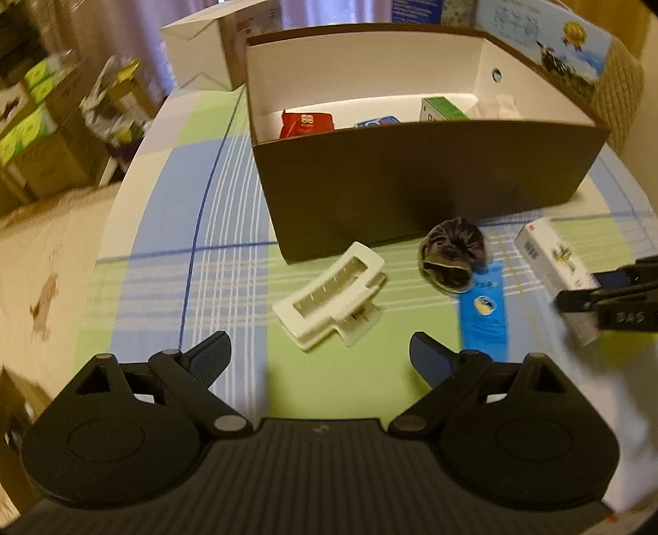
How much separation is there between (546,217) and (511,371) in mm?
281

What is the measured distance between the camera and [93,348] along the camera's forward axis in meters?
0.22

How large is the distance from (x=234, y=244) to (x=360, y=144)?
0.15 m

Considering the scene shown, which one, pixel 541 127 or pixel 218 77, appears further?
pixel 218 77

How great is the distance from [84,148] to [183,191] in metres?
0.85

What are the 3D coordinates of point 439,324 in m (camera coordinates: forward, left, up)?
(0.222, -0.091, -0.048)

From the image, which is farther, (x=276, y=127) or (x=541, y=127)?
(x=276, y=127)

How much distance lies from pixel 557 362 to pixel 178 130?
52.4 centimetres

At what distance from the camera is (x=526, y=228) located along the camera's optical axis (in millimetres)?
236

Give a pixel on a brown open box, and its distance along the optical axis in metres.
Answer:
(411, 181), 0.203 metres

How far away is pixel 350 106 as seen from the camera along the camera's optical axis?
379 millimetres

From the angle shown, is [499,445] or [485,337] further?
[485,337]

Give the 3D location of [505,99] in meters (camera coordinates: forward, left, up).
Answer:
(0.270, -0.211, 0.187)

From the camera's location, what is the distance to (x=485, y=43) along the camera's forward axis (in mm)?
318

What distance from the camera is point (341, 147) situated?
16.7 centimetres

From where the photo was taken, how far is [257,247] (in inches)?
10.58

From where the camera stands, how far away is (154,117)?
2.697ft

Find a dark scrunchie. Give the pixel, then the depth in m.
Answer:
(452,251), 0.210 m

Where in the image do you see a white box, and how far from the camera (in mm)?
(214,45), 364 mm

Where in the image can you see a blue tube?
(483, 313)

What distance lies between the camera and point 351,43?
31.3 centimetres
